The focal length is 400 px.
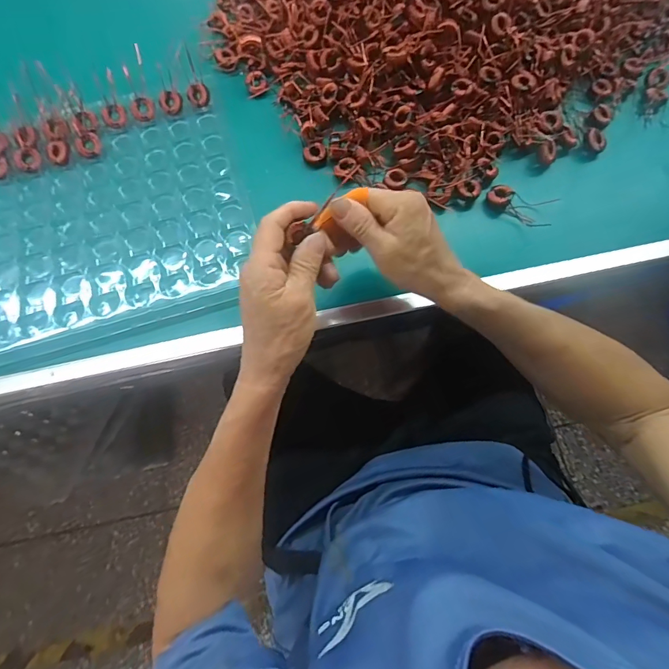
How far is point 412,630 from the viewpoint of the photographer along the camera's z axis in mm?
240

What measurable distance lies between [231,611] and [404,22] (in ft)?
1.862

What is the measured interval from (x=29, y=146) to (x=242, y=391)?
1.307 feet

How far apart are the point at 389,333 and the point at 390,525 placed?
0.680 meters

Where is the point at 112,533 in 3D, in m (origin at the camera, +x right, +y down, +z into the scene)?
(-0.528, 0.460, 1.006)

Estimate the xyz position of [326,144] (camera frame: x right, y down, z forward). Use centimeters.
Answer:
(-1.0, -22.0, 43.4)

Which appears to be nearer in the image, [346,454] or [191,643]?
[191,643]

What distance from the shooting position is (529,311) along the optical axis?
0.335m

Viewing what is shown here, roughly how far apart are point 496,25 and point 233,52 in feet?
1.034

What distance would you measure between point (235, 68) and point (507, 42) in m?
0.325

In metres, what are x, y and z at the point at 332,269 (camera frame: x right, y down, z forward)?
(-0.002, -0.056, 0.323)

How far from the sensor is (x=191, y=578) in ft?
1.026

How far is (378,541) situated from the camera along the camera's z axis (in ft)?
1.228

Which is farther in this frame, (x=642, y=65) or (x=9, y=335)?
(x=642, y=65)

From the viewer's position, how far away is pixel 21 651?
36.64 inches

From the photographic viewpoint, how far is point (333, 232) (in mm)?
348

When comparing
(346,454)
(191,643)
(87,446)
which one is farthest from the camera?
(87,446)

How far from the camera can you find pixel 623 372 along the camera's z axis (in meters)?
0.350

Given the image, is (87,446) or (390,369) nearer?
(87,446)

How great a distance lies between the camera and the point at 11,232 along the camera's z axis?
0.409m

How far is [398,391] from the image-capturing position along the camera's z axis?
1.060 metres

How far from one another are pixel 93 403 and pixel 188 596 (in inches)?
22.44

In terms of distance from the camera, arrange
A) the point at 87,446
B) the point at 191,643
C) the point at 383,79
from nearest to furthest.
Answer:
the point at 191,643, the point at 383,79, the point at 87,446
